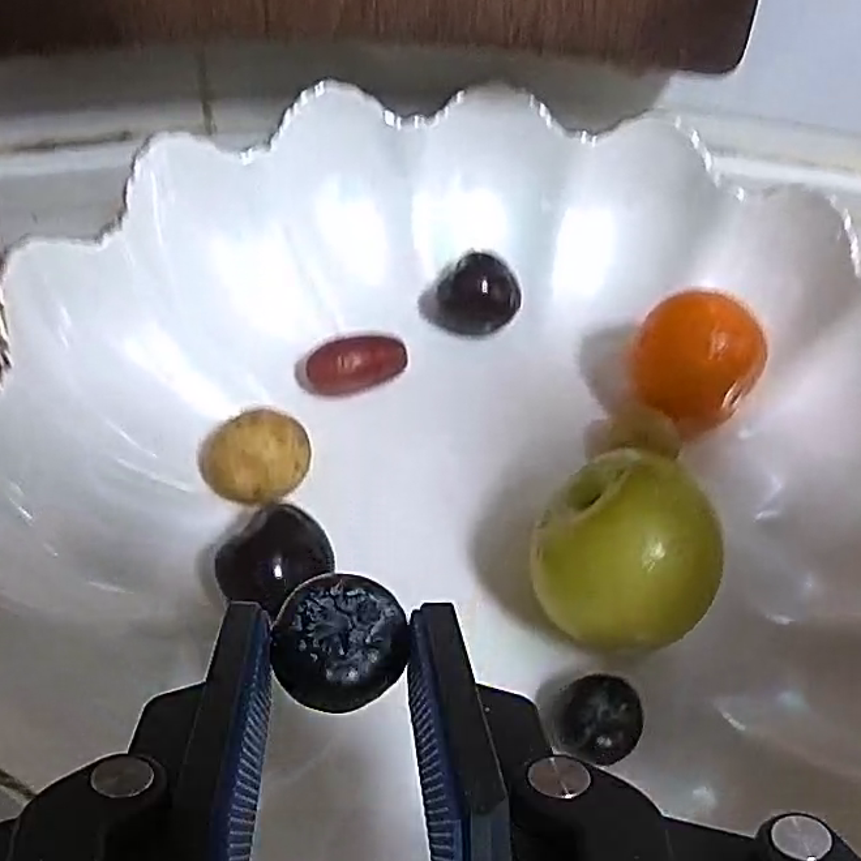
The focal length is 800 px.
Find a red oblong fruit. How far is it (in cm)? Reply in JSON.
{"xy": [354, 364], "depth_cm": 24.4}
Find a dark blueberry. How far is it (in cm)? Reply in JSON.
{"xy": [339, 646], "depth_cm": 11.8}
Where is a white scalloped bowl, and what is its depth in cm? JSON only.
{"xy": [114, 317], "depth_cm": 21.7}
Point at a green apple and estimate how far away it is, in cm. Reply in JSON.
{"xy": [625, 547], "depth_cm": 16.6}
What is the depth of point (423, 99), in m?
0.280
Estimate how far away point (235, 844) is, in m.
0.076
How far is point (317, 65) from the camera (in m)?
0.269
